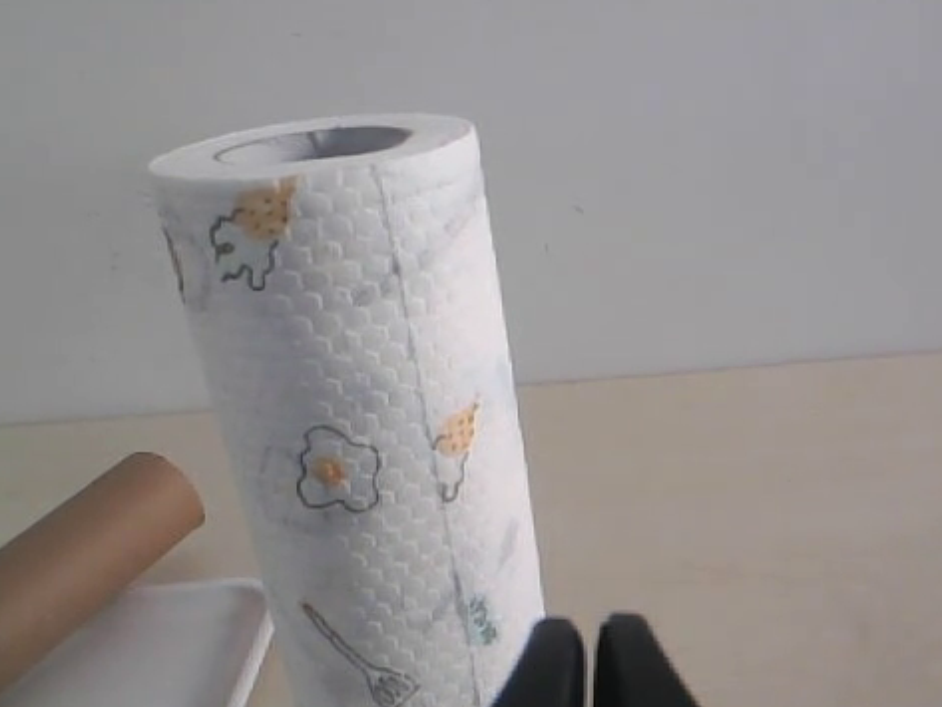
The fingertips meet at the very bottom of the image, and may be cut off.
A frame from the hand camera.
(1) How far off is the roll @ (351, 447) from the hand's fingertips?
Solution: 5.5 inches
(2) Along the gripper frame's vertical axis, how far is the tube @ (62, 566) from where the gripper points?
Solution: Down by 5.8 inches
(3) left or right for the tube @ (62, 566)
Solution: Left
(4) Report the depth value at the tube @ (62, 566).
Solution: 17.8 inches
